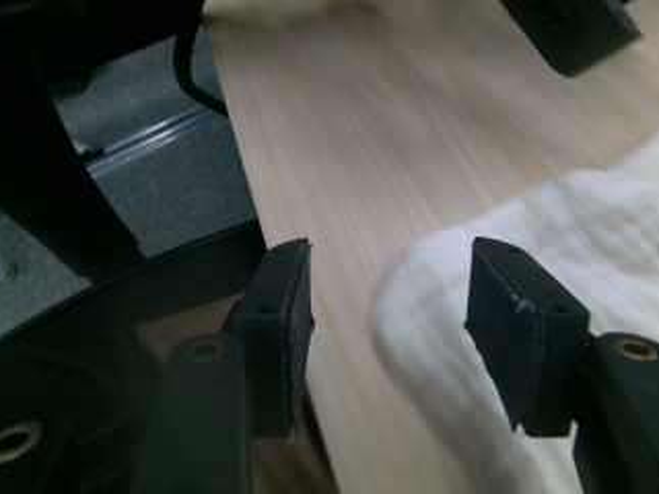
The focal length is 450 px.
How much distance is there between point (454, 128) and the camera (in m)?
0.184

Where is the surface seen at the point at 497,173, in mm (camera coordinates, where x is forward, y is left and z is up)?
(168, -64, 28)

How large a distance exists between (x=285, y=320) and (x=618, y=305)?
0.114m

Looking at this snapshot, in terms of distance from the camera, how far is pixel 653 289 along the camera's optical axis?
0.133 meters

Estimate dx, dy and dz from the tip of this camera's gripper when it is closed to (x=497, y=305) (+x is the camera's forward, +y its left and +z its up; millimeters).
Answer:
(-27, -18, -5)

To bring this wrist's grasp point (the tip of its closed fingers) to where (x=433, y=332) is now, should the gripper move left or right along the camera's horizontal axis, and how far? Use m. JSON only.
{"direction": "right", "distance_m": 0.020}

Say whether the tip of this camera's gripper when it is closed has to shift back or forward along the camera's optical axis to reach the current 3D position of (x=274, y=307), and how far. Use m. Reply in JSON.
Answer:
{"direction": "back", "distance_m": 0.037}

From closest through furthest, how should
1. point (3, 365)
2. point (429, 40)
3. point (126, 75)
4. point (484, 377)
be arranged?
point (484, 377) < point (429, 40) < point (3, 365) < point (126, 75)

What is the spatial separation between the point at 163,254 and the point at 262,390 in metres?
0.344

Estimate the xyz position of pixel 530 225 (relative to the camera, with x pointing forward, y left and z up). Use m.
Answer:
(0.154, -0.071, 0.008)

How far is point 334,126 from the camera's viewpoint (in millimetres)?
202

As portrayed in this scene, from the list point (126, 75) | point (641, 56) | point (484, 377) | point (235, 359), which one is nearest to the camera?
point (235, 359)

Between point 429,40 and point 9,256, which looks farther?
point 9,256

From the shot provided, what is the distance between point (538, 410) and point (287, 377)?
4.3cm

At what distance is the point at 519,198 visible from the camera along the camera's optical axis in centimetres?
16.0

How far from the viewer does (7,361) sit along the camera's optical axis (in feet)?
0.843

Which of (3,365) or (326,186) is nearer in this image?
(326,186)

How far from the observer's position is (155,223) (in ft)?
3.716

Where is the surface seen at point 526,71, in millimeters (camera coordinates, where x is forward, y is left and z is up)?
(188, -85, 76)

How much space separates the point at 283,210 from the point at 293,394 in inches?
4.65

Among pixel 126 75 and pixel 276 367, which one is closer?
pixel 276 367

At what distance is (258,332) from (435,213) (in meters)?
0.111

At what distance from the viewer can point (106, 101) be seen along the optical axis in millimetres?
1451

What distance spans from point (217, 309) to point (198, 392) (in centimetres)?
23.5

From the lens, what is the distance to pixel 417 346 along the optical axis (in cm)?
14.4

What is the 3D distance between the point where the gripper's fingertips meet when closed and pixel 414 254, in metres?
0.051

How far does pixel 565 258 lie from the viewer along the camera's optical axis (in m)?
0.145
